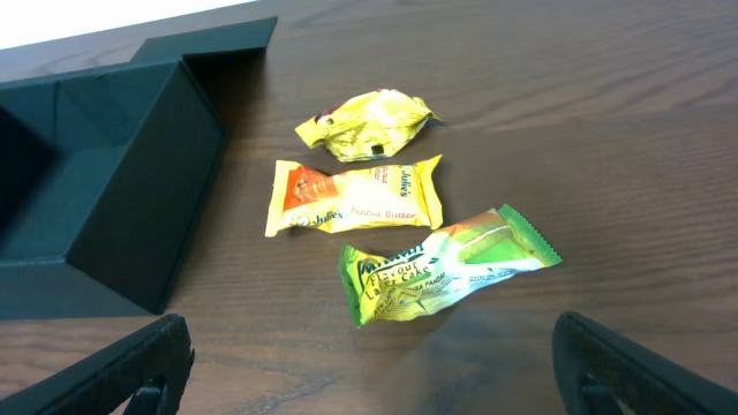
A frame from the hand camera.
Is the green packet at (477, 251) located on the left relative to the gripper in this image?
No.

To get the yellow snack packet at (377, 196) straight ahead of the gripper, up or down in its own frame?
down

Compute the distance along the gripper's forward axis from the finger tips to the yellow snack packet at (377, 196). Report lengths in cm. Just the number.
16.0

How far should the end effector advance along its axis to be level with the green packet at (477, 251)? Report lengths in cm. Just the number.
10.8

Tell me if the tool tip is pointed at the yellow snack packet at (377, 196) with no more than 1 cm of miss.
No.

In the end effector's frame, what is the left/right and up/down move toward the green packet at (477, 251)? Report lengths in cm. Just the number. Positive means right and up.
[6.2, -3.9]

